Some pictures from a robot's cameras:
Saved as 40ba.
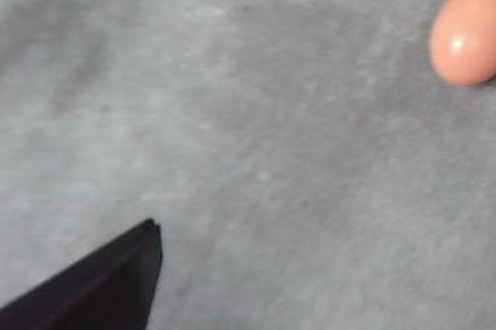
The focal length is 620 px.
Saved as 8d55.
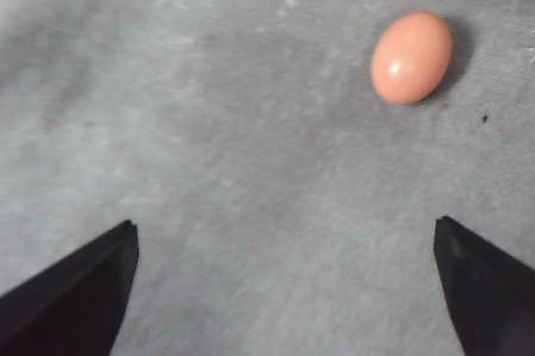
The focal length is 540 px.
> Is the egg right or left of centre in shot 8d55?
right
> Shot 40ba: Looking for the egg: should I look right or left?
right
